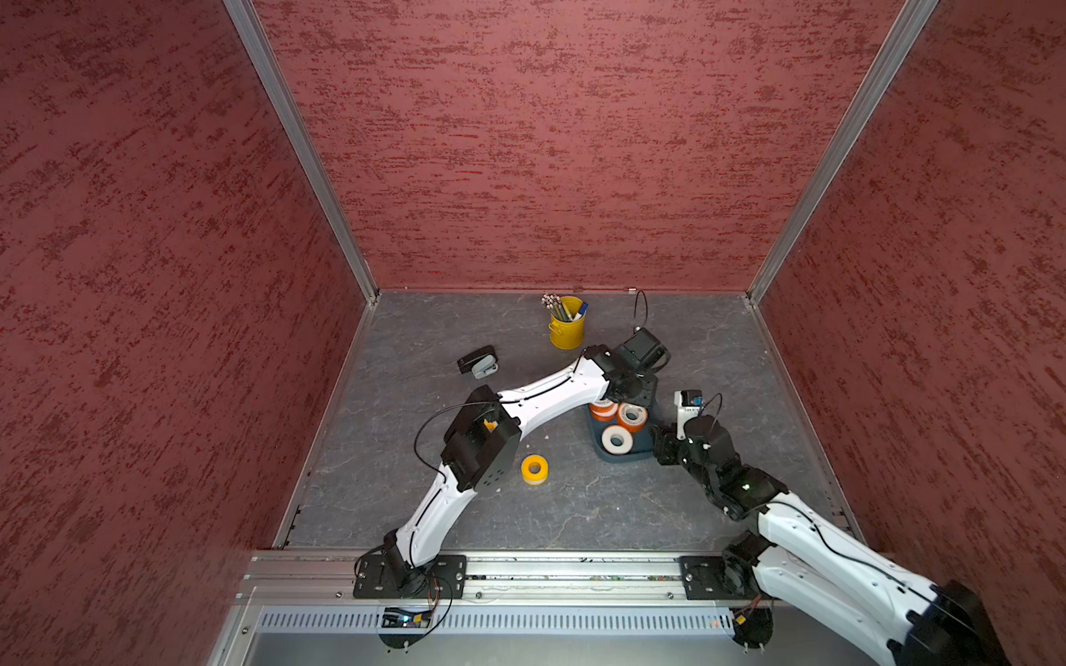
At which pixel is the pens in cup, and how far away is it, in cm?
(552, 301), 97.9 cm
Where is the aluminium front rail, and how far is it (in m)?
(632, 575), 0.768 m
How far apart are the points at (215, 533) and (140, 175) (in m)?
0.576
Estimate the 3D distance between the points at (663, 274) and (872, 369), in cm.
56.3
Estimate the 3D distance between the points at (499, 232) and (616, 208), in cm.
31.6
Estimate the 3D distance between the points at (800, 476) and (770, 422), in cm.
13.1
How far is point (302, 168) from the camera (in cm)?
92.5
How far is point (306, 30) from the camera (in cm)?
74.9
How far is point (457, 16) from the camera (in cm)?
72.5
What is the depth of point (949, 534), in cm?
67.3
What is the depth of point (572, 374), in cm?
62.0
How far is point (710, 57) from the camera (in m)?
0.777
